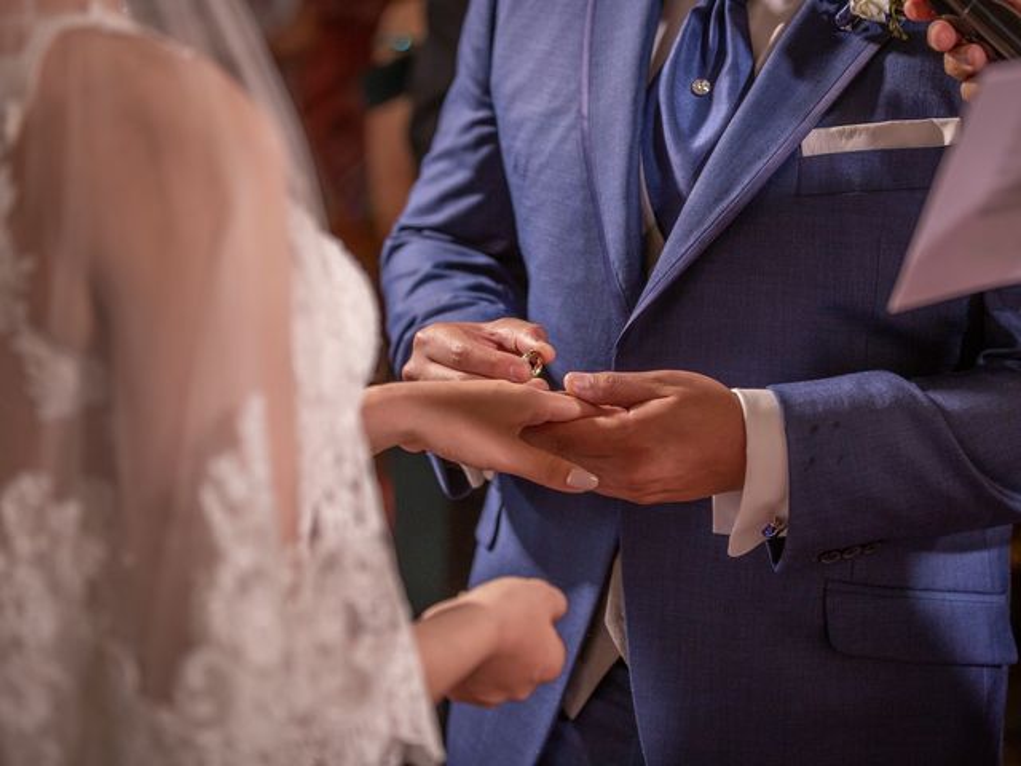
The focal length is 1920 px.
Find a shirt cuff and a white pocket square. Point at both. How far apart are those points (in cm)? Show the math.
Shirt cuff: pixel (758, 476), depth ≈ 118.5 cm
White pocket square: pixel (881, 136), depth ≈ 120.5 cm
Difference in the image plane ≈ 22.7 cm
Depth difference = 120.5 − 118.5 = 2.0 cm
Distance = √(difference in the image plane² + depth difference²) = √(22.7² + 2.0²) = 22.8 cm
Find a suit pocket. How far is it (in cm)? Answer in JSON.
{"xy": [919, 624], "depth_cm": 125.0}
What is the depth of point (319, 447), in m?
0.940
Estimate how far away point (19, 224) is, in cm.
92.5
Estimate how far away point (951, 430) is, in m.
1.195
